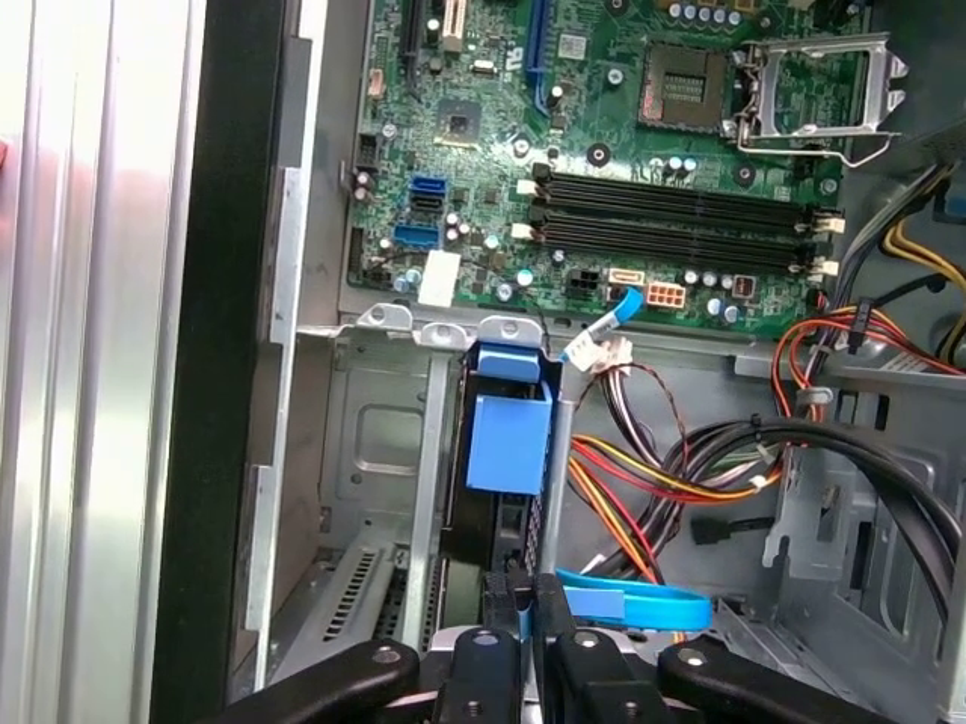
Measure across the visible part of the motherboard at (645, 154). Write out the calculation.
True size: about 24.3 cm
Endpoints: (360, 128), (841, 173)
Size in pixels = sqrt((841 - 360)^2 + (173 - 128)^2) = 483 px
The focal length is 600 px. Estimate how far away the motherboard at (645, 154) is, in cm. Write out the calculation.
Depth = focal length * true size / size in pixels = 600 * 24.3 / 483 = 30.2 cm
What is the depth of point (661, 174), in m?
0.30
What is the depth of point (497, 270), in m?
0.30
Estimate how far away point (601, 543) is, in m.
0.33
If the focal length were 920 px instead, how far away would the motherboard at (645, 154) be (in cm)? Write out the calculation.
Depth = focal length * true size / size in pixels = 920 * 24.3 / 483 = 46.3 cm
